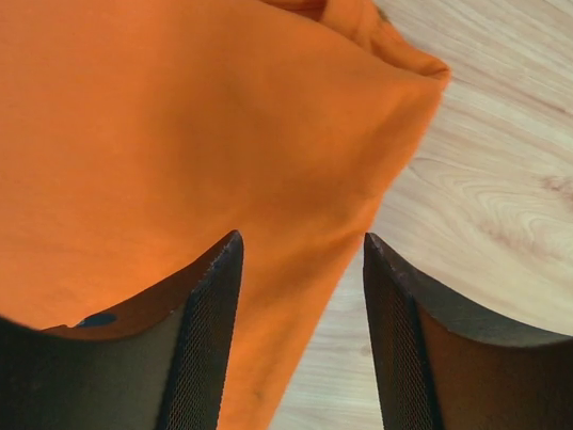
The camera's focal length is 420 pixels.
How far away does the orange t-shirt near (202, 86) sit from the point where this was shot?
approx. 16.0 cm

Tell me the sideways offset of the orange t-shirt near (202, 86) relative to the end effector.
3.9 cm to the left

